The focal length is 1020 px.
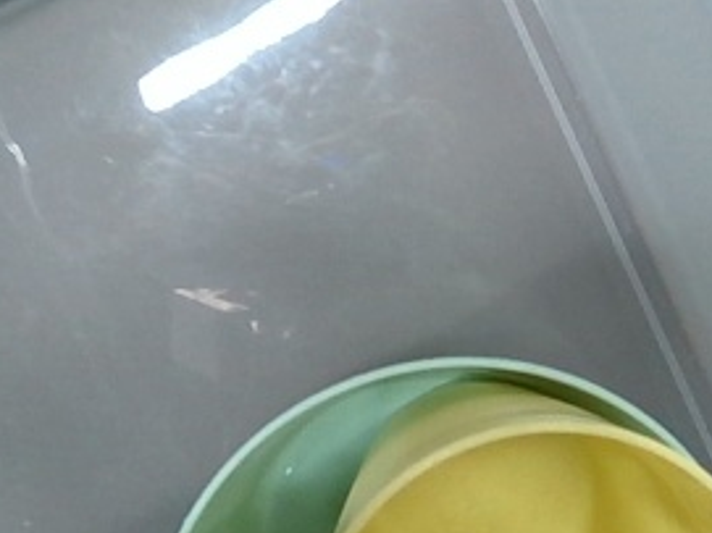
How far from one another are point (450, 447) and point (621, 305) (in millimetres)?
89

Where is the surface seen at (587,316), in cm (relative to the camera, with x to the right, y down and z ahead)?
(5.5, 1.2, 23.8)

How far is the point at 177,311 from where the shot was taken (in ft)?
0.78

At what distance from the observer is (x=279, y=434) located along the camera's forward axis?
0.21m

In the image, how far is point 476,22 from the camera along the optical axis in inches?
8.99

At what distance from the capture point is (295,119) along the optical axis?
23.2 cm

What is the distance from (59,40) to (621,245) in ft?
0.45

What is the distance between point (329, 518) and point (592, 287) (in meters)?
0.08

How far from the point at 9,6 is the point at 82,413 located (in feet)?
0.31

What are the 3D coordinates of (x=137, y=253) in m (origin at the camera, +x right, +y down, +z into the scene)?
(-0.050, -0.003, 0.237)

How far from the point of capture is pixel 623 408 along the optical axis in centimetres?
18.6

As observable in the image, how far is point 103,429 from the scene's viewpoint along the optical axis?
24.2 cm

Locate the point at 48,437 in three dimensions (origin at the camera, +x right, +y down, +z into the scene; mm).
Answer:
(-72, 40, 242)

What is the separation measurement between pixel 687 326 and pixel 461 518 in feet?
0.23

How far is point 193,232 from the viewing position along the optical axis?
236 millimetres

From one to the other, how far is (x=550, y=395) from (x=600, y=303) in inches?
1.61

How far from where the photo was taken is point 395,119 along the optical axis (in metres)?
0.23

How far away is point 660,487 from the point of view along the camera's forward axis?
0.19m
